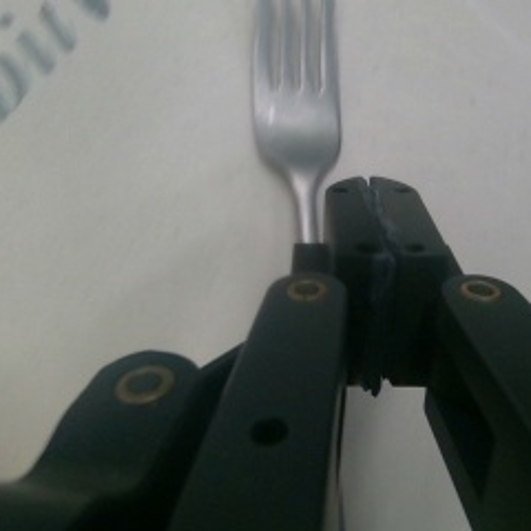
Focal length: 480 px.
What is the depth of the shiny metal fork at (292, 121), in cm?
13.4
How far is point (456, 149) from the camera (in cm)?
13.9
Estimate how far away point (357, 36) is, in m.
0.138
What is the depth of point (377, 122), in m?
0.136
